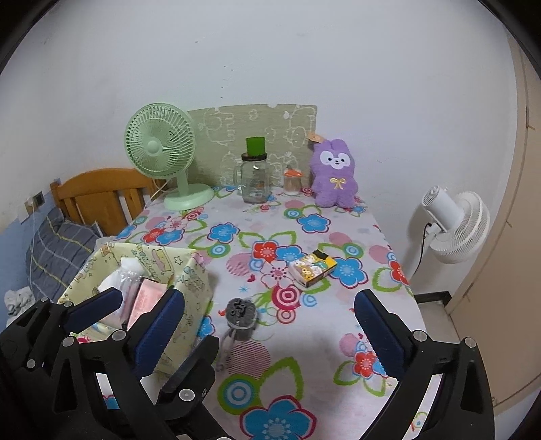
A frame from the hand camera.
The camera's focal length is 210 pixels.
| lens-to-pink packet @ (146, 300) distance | 24.4cm |
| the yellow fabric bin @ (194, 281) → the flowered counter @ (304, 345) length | 17.2cm |
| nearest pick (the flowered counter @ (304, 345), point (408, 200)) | the flowered counter @ (304, 345) |
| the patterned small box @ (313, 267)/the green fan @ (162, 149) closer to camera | the patterned small box |
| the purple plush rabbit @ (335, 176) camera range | 55.0cm |
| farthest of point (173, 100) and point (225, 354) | point (173, 100) |
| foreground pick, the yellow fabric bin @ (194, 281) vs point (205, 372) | point (205, 372) |
